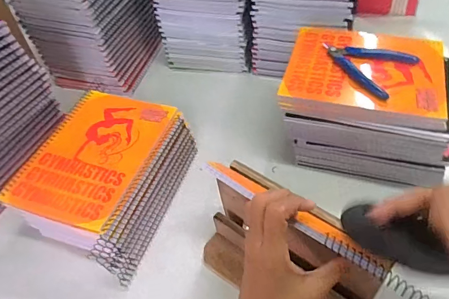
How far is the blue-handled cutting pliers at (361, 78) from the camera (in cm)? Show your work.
Opposite edges: (323, 45), (419, 61)
Real span across the line of sight ≈ 13.0 cm
Span in the image = √((419 - 323)² + (61 - 45)²) = 97 px
Focal length ≈ 360 px
Distance from the camera = focal length · real span / span in the image = 360 · 13.0 / 97 = 48.2 cm
